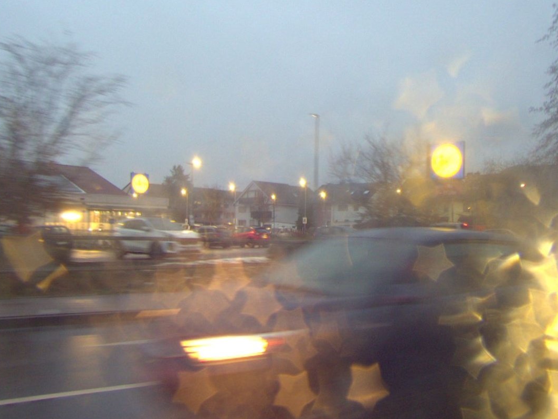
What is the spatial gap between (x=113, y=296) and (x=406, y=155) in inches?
681

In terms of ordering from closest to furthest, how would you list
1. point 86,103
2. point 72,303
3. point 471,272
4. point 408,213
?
point 471,272, point 72,303, point 86,103, point 408,213

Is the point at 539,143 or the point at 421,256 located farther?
the point at 539,143

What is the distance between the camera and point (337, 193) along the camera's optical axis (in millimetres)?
24676

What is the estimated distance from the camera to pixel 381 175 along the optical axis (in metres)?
23.8

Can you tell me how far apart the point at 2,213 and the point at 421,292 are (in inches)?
575

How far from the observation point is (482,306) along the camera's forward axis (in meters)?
4.02

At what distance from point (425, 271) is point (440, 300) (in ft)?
2.05

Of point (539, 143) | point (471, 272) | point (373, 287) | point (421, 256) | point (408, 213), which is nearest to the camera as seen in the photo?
point (373, 287)

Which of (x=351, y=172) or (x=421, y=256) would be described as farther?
(x=351, y=172)

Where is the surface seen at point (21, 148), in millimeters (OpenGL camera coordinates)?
(-8360, 1892, -16582)

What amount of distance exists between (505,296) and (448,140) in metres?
26.0

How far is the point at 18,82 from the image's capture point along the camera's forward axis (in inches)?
571

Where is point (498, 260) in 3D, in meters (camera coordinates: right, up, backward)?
(1.99, -0.45, -4.73)

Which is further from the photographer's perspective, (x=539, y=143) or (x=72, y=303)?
(x=539, y=143)

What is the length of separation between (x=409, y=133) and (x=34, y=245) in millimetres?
16938

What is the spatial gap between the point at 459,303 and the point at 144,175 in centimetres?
5009

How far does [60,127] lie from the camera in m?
15.9

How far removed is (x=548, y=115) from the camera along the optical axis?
118 ft

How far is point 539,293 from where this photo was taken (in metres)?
4.46

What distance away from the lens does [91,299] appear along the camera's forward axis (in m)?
9.24

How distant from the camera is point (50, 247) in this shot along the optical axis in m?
16.1

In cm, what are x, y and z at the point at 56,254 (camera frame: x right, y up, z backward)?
(-703, -138, -1617)
